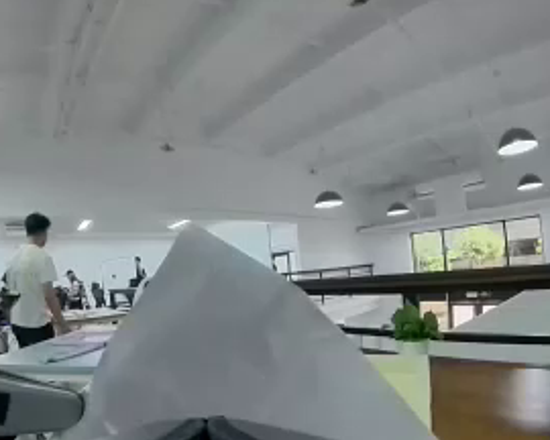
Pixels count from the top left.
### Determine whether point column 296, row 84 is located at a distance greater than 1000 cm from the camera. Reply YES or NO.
NO

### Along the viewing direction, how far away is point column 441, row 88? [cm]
428.4 cm

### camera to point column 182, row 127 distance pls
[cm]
460.5 cm

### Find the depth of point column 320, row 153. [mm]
5888 mm

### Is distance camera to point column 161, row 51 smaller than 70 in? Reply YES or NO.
NO

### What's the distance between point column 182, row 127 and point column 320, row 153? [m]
2.598 m

